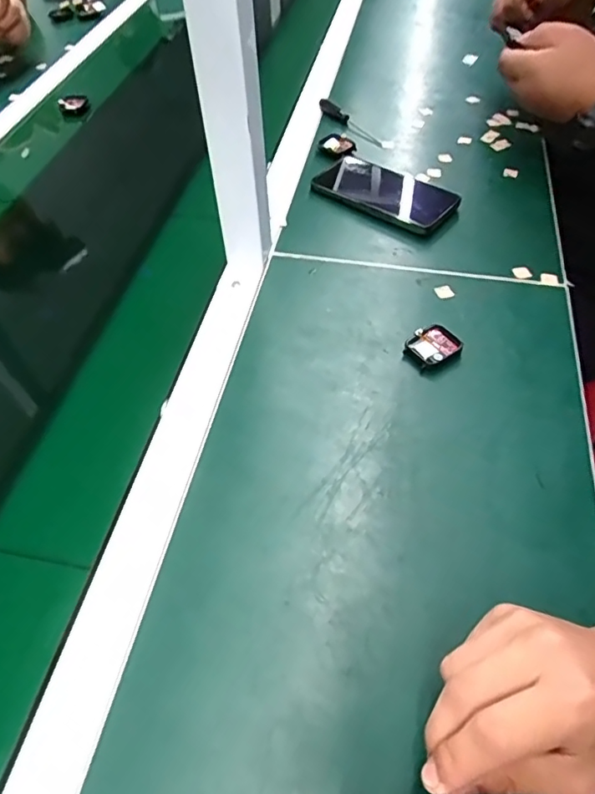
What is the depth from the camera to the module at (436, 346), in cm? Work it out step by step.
Edge pixels: (414, 331), (448, 361)
Real size parallel to the image plane ≈ 4.0 cm
Size in pixels = sqrt((448 - 414)^2 + (361 - 331)^2) = 45 px
Focal length ≈ 510 px
Depth = focal length * real size / size in pixels = 510 * 4.0 / 45 = 45.3 cm
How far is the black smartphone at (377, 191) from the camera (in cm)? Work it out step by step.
Edge pixels: (324, 170), (448, 219)
Real size parallel to the image plane ≈ 15.8 cm
Size in pixels = sqrt((448 - 324)^2 + (219 - 170)^2) = 133 px
Depth = focal length * real size / size in pixels = 510 * 15.8 / 133 = 60.6 cm
